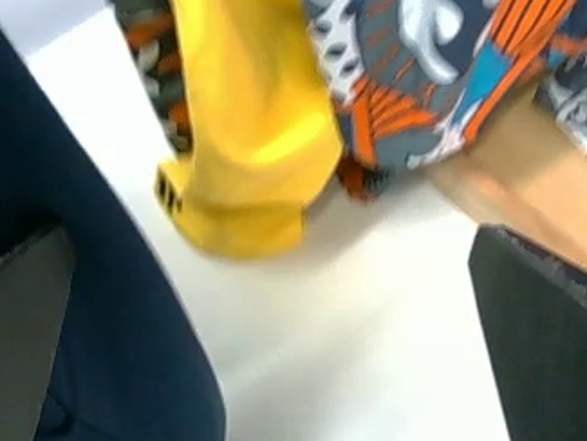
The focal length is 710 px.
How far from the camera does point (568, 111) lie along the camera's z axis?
56.1 centimetres

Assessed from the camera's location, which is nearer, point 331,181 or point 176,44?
point 176,44

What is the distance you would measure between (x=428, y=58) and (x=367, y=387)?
25.3cm

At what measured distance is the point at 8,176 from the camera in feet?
0.431

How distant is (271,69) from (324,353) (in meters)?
0.226

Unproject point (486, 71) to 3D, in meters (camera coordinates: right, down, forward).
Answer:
(0.125, -0.099, 0.445)

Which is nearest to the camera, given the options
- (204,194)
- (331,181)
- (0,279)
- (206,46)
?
(0,279)

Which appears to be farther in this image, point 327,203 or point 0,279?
point 327,203

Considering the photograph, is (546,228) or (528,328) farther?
(546,228)

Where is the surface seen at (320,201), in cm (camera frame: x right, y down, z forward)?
(2.5, -2.1, 59.7)

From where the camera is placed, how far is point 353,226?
57.8cm

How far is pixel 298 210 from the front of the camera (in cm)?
55.6

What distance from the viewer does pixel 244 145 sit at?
44.4 cm

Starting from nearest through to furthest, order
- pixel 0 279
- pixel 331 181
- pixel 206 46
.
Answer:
pixel 0 279 → pixel 206 46 → pixel 331 181

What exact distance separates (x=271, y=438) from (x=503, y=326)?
40.1cm

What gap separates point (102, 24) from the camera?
2.626 ft

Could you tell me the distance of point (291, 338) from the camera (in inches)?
21.76

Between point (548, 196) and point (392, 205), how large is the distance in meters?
0.120

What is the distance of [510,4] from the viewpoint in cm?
41.3

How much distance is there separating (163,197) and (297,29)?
0.222 metres

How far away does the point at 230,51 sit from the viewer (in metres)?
0.405

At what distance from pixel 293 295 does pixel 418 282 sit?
0.100m

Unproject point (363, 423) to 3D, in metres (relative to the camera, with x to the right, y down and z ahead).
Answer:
(0.051, 0.141, 0.505)
